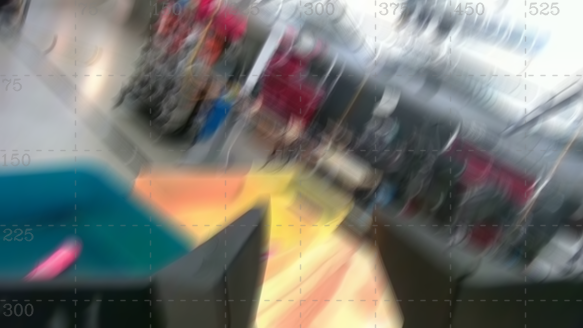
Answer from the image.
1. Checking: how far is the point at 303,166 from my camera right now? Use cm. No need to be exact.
Around 332 cm.
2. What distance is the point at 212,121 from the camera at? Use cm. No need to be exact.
Around 349 cm.
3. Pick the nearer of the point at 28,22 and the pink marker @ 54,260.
The pink marker @ 54,260.
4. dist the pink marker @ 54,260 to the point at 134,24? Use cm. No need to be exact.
Around 679 cm.
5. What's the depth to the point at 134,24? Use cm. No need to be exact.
Around 569 cm.
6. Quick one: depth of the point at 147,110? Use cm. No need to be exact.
Around 306 cm.
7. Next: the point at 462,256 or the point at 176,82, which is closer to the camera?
The point at 462,256.
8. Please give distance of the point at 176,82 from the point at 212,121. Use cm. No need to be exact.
Around 67 cm.
